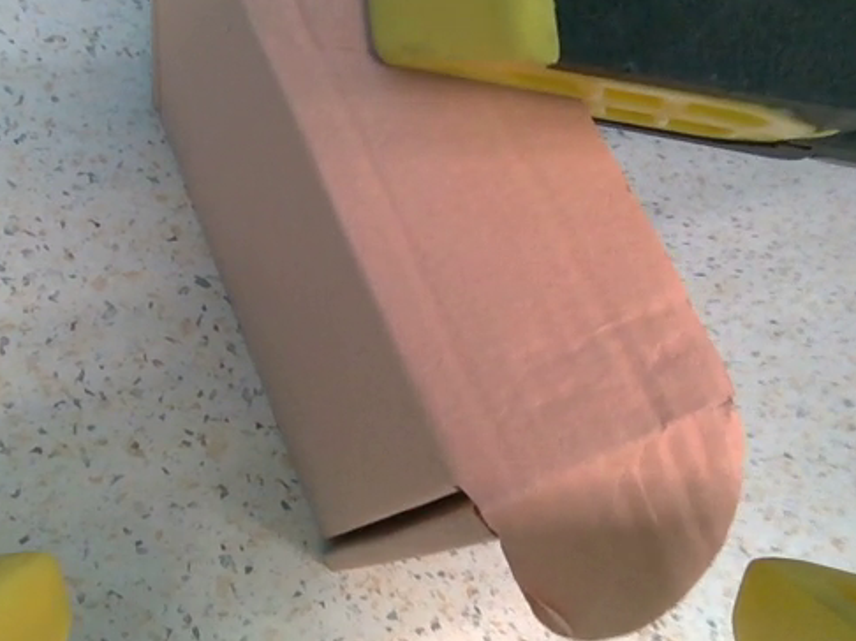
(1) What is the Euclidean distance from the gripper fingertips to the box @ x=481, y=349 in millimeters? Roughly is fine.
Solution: 35
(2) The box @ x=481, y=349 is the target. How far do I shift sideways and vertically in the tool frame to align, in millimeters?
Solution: right 11, then up 28
